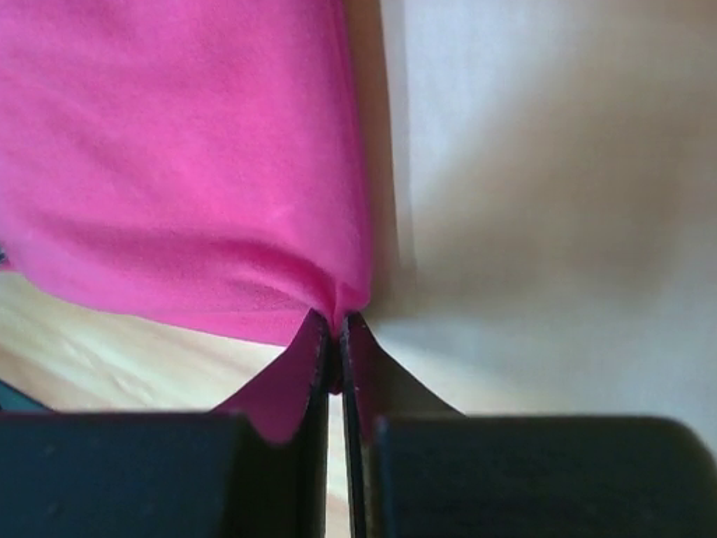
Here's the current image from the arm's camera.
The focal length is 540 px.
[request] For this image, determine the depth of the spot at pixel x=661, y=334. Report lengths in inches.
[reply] 4.2in.
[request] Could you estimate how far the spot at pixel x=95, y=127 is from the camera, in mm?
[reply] 142mm.
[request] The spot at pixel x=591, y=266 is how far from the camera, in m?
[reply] 0.107m.
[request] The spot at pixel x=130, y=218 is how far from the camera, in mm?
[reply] 158mm.
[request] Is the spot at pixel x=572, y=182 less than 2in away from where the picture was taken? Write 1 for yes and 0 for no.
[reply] 0
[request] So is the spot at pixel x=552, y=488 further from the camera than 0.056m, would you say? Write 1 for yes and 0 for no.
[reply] 0
